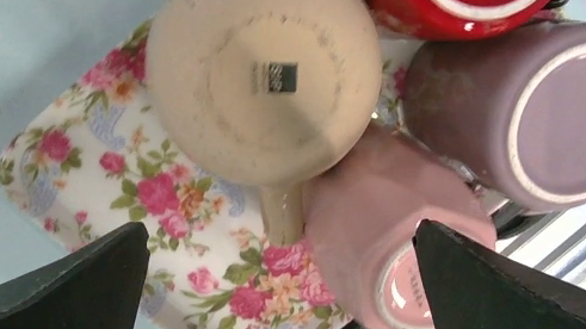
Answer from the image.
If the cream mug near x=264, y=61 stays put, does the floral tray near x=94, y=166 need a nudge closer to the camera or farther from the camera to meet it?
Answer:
closer
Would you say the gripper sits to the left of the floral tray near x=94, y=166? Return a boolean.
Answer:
False
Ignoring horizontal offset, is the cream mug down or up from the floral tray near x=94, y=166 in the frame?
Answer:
up
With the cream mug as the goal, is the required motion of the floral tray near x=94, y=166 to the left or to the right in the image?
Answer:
right
